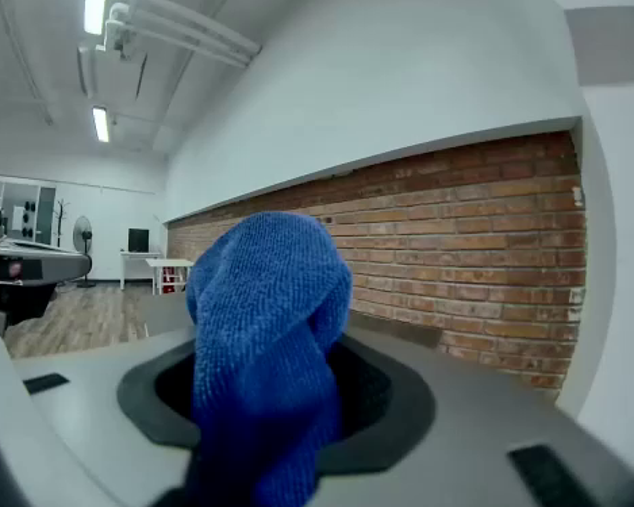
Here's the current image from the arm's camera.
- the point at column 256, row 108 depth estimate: 125 cm.
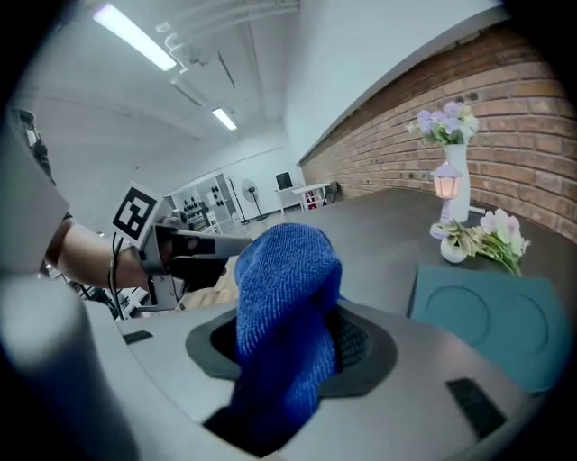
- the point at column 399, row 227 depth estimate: 37 cm.
